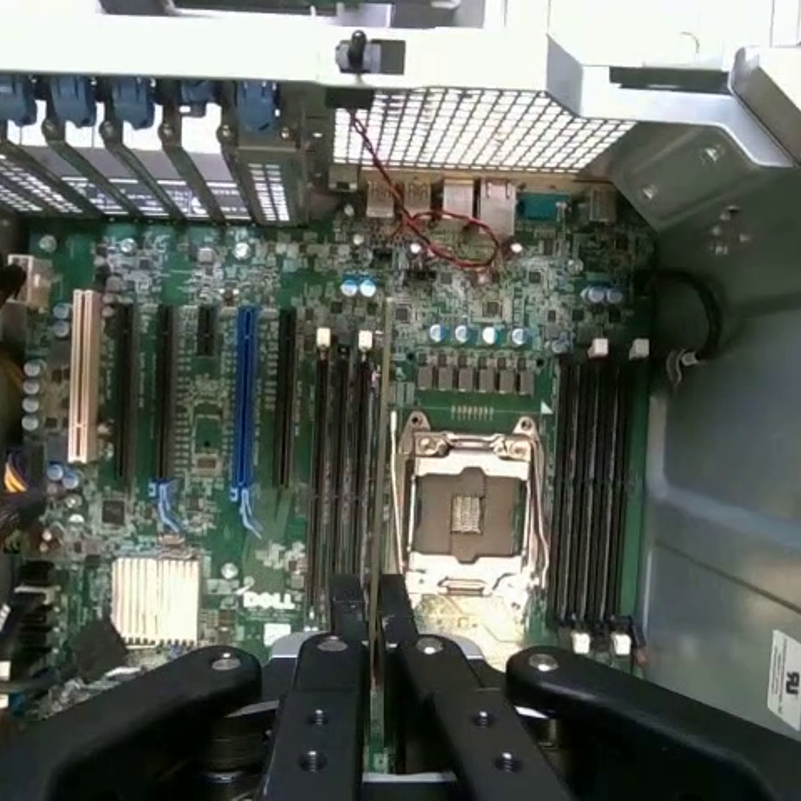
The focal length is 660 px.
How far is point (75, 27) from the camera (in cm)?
18.3
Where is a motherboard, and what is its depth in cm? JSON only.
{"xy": [269, 409], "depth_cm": 33.6}
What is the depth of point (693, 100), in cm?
19.9
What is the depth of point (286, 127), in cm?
22.4
